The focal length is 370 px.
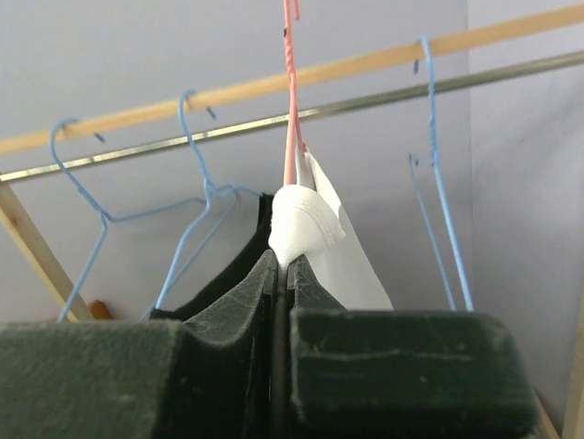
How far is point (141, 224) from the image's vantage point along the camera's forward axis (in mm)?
585

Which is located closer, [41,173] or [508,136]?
[41,173]

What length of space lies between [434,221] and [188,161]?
43.3cm

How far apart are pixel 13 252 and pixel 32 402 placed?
0.677m

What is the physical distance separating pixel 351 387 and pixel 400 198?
625 millimetres

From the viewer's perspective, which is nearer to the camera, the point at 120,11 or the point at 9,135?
the point at 120,11

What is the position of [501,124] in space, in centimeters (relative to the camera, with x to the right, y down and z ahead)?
(29.0, -13.0, 49.0)

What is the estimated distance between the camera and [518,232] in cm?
52.0

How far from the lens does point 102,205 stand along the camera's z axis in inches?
22.17

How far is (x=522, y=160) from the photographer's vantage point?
471mm

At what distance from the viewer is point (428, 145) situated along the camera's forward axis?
58.4 cm

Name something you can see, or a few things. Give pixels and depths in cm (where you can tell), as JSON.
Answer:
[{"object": "white collar", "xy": [303, 224], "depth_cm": 15.1}, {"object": "pink hanger", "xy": [291, 80]}]

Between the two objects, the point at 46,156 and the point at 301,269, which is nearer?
the point at 301,269

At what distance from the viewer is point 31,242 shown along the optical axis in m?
0.410

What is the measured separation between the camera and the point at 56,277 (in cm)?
43.7

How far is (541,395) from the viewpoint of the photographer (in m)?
0.576

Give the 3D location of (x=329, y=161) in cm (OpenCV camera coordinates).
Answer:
(6.0, -9.2, 58.4)

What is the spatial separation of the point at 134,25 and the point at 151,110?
0.245 metres
